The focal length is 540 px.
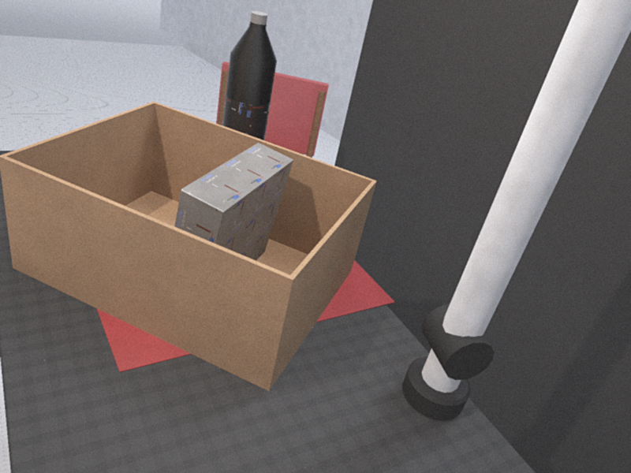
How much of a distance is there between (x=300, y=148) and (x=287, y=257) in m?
1.413

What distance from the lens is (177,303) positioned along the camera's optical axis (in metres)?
0.644

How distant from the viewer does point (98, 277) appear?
68.1 cm

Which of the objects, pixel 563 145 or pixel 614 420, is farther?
pixel 614 420

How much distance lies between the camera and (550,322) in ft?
2.984

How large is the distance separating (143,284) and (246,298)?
14.3 cm

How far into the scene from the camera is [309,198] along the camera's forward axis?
85.8 centimetres

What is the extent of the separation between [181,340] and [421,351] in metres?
0.331

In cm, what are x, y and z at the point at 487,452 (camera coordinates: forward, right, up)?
(63.8, 20.3, -25.5)

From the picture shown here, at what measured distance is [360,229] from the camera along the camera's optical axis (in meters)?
0.831

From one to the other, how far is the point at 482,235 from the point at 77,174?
0.574 metres

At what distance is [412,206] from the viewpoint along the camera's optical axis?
1.182 m

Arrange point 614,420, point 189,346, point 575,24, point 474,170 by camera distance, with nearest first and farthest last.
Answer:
1. point 575,24
2. point 189,346
3. point 614,420
4. point 474,170

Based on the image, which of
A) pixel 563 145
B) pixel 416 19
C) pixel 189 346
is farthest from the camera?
pixel 416 19

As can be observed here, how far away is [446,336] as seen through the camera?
2.037ft

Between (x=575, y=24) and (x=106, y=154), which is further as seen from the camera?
(x=106, y=154)

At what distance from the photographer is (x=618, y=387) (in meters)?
0.817

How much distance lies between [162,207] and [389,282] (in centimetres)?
58.3

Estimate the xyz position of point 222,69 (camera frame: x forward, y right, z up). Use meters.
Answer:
(2.092, -0.359, 0.647)

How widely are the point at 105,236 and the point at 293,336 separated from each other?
10.05 inches

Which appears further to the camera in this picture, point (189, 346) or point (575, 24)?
point (189, 346)

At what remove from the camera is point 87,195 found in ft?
2.048

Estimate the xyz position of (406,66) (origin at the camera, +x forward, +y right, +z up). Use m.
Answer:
(1.146, 0.194, 0.361)
